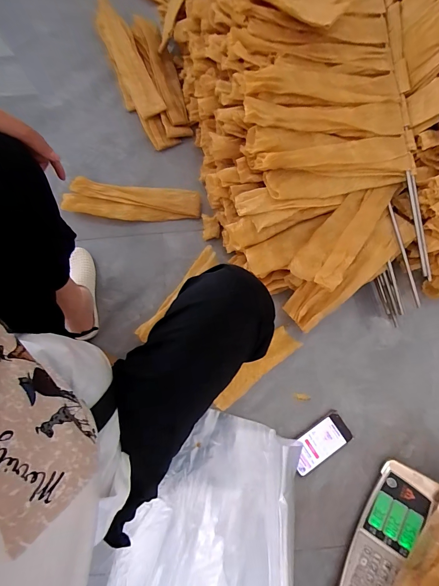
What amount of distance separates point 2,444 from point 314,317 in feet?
2.128

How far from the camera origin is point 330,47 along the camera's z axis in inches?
27.70

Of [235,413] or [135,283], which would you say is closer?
[235,413]

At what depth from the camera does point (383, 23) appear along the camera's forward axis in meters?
0.727

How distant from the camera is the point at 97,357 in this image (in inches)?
18.44

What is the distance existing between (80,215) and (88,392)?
58.8 cm

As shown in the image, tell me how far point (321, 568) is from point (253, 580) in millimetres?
152

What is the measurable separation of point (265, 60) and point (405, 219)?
1.572ft

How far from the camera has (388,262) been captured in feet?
2.369

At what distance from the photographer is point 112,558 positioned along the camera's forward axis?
677 millimetres

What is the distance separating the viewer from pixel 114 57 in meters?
0.961

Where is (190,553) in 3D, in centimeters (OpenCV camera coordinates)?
(-6.3, 56.9, 67.7)

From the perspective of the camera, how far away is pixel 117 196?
86.0 cm

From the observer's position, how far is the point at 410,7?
2.251 feet

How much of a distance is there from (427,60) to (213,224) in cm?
59.7

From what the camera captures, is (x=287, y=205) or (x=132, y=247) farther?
(x=132, y=247)

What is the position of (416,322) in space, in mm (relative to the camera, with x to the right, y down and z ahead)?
(510, 77, 800)

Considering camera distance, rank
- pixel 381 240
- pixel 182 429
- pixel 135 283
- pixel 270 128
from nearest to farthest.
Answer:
pixel 182 429 < pixel 270 128 < pixel 381 240 < pixel 135 283

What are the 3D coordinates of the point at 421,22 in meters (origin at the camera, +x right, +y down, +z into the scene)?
(0.441, -0.592, 0.678)

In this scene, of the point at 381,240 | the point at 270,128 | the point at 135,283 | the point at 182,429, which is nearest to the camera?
the point at 182,429

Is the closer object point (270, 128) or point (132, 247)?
point (270, 128)

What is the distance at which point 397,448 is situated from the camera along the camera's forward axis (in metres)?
0.726

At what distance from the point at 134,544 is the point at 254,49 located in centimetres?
113.4
